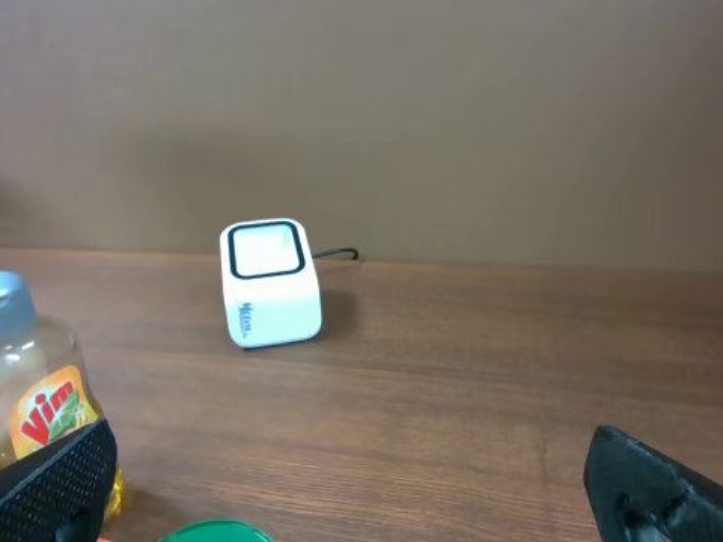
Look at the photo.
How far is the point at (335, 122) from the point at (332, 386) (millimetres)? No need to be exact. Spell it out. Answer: three hundred twenty-one millimetres
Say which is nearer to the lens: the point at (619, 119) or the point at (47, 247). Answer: the point at (619, 119)
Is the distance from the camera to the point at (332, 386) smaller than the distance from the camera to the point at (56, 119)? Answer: yep
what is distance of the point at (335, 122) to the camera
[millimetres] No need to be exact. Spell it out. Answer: five hundred eighty-four millimetres
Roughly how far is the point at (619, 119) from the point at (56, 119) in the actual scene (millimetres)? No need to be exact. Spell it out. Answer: six hundred ninety-six millimetres
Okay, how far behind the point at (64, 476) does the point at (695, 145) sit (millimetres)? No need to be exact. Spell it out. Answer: four hundred sixty-one millimetres
